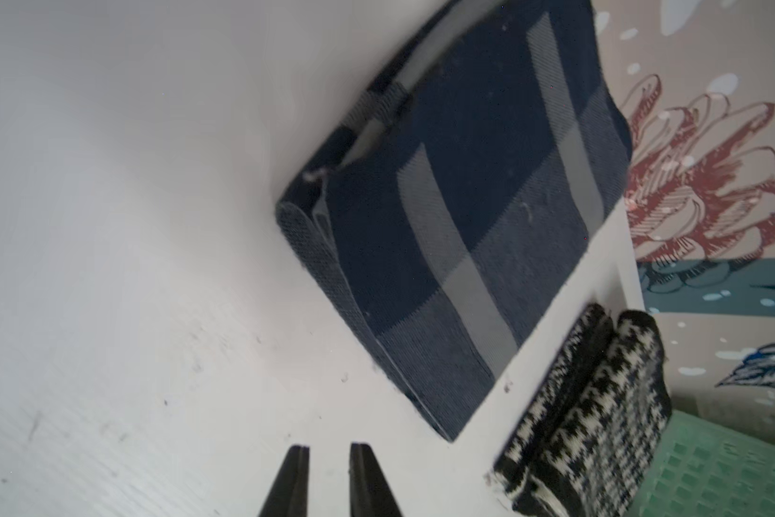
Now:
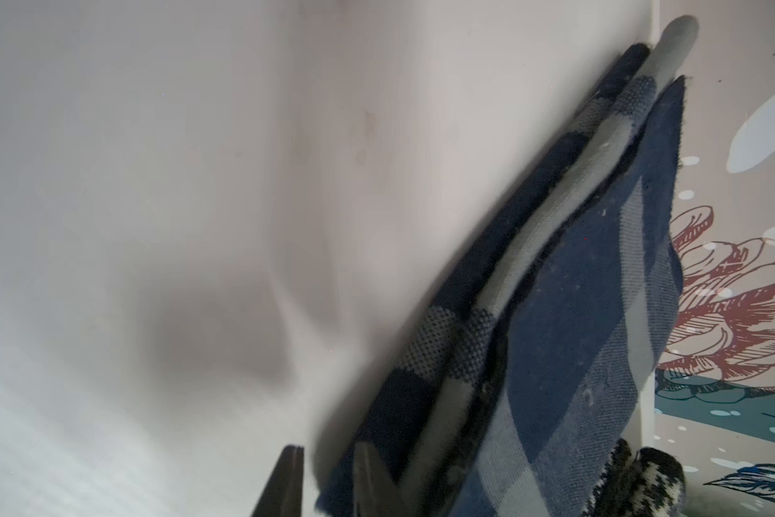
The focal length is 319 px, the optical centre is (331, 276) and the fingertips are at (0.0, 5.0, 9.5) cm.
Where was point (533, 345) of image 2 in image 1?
[450, 132]
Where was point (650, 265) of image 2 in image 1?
[580, 106]
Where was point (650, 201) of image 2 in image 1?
[566, 40]
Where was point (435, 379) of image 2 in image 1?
[358, 127]
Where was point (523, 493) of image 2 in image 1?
[467, 279]
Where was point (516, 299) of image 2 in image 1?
[424, 82]
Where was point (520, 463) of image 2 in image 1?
[459, 248]
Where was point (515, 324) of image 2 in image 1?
[421, 93]
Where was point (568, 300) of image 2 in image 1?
[482, 103]
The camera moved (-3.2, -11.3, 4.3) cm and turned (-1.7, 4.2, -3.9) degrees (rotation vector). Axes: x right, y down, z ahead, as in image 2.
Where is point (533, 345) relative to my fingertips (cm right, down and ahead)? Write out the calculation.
Same point in image 1: (450, 132)
Lens distortion: small
With the camera's turn undone = (450, 132) rotated by (1.7, -4.2, 3.9) degrees = (435, 132)
Shift in y = 132 − 345 = -213 px
Pixels from centre = 132 − 276 = -144 px
Depth = (focal length × move down − pixels from centre × move ahead) / shift = (319 × (-11.3) − (-144) × 4.3) / (-213) = (-3604.7 − (-619.2)) / (-213) = -2985.5 / (-213) = 14.0 cm
Right of the camera ≈ 8.9 cm
Down from the camera ≈ 2.8 cm
From the fingertips = (right, down, depth) − fingertips = (8.9, 2.8, 14.0) − (0.0, 5.0, 9.5) = (8.9, -2.2, 4.5) cm
Between the fingers? no
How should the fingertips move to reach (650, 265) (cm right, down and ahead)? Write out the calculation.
Same point in image 1: (580, 106)
Lens distortion: small, but non-square pixels can throw off triangulation
Depth by eye ≈ 21.7 cm
Right of the camera = (x − centre x) × depth / focal length = (650 − 331) × 21.7 / 319 = 21.7 cm
Down from the camera = (y − centre y) × depth / focal length = (265 − 276) × 21.7 / 319 = -0.7 cm
From the fingertips = (right, down, depth) − fingertips = (21.7, -0.7, 21.7) − (0.0, 5.0, 9.5) = (21.7, -5.7, 12.2) cm
Between the fingers? no
